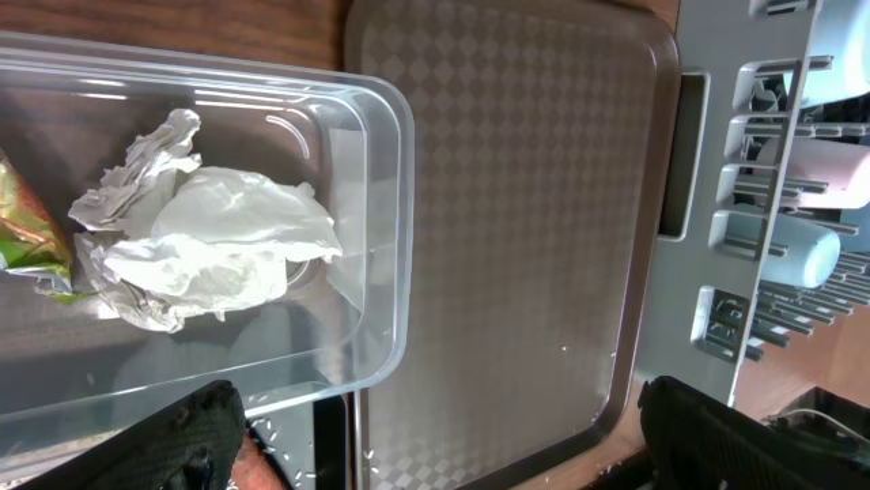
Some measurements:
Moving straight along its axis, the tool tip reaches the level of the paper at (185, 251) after 9 cm.
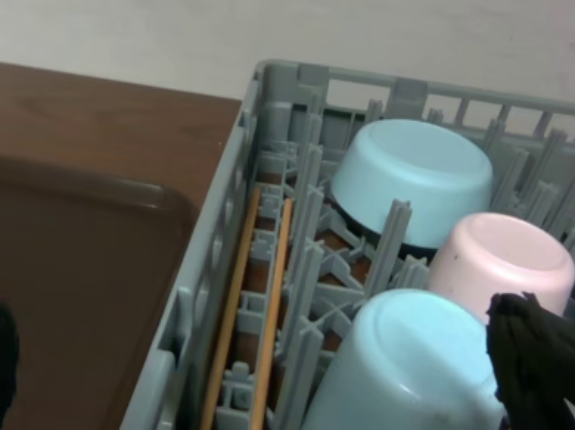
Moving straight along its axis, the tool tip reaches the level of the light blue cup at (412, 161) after 23 cm.
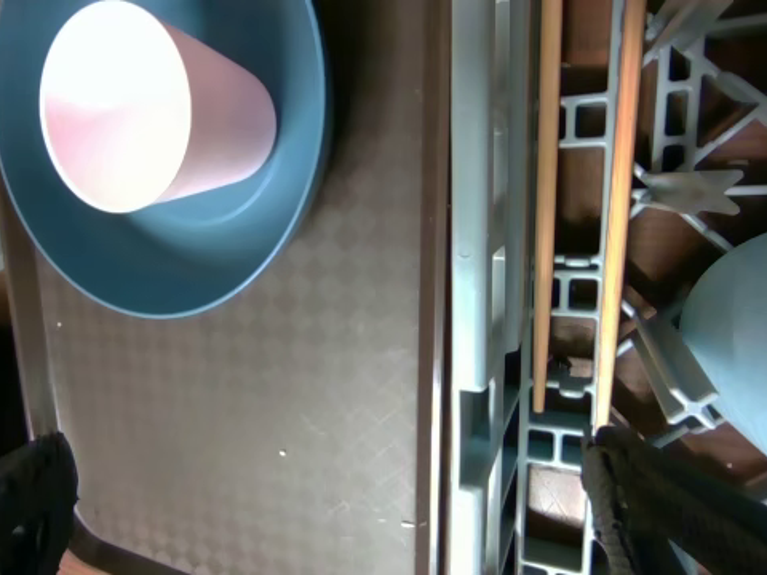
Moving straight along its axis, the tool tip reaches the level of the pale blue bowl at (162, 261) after 20 cm.
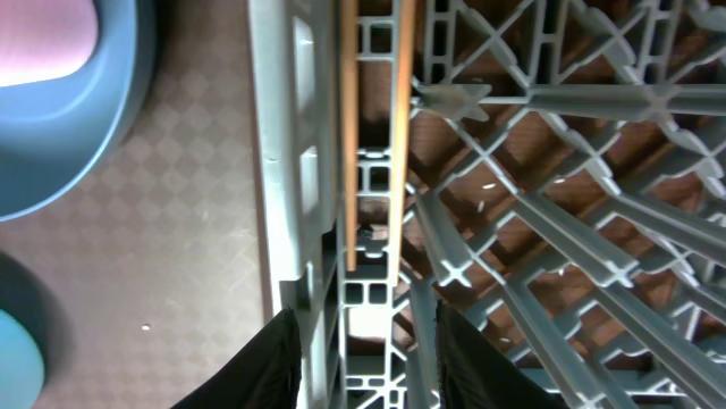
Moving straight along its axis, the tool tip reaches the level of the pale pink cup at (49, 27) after 9 cm.
